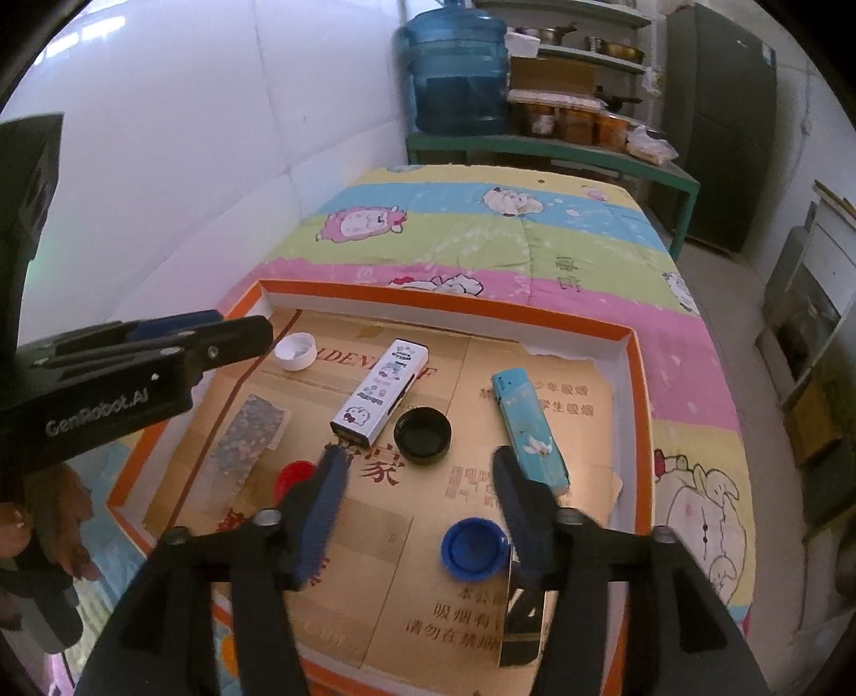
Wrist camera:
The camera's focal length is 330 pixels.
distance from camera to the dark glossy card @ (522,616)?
105 millimeters
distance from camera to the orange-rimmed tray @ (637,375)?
168 millimeters
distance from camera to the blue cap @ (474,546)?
136 millimeters
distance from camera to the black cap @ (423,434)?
173 millimeters
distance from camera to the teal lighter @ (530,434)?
165 millimeters
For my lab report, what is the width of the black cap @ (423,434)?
30 millimeters
